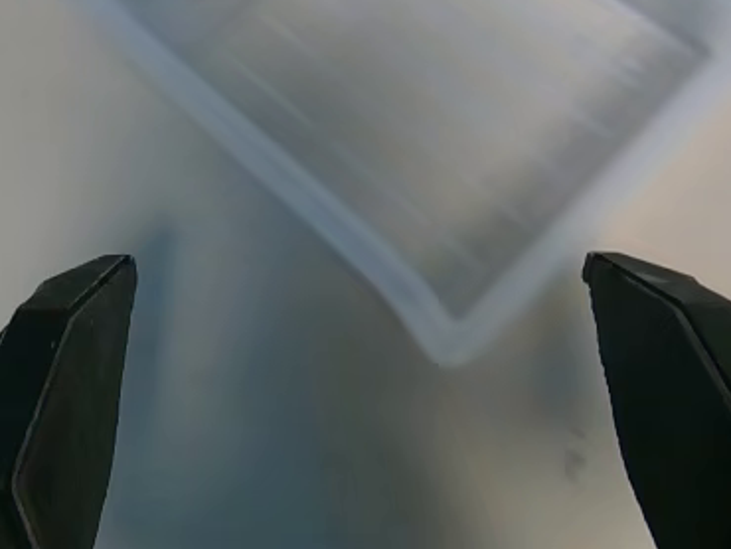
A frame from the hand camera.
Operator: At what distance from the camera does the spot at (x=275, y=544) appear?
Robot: ~13.9 cm
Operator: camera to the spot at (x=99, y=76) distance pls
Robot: ~17.5 cm
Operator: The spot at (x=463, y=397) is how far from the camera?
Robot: ~14.4 cm
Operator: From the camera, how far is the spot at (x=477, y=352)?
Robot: ~14.6 cm
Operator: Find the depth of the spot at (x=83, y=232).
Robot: ~16.1 cm
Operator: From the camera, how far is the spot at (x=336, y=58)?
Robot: ~17.6 cm
